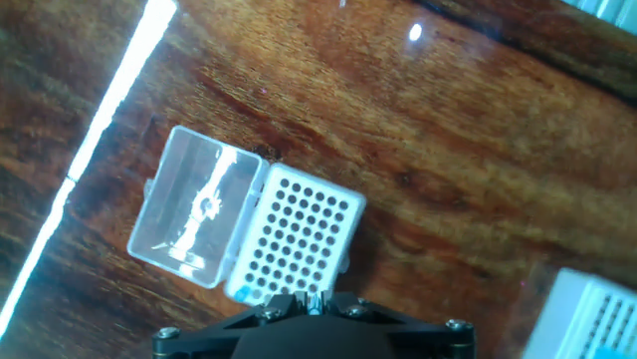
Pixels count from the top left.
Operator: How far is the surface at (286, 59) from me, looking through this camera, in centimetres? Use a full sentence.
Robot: The range from the camera to the surface at (286, 59) is 43.4 centimetres.
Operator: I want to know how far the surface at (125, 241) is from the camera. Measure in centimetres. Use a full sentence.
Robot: From the viewpoint of this photo, the surface at (125, 241) is 43.4 centimetres away.
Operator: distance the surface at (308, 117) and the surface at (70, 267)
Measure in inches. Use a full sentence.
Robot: A straight line from the surface at (308, 117) to the surface at (70, 267) would be 10.7 inches long.
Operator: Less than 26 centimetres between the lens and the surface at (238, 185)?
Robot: no
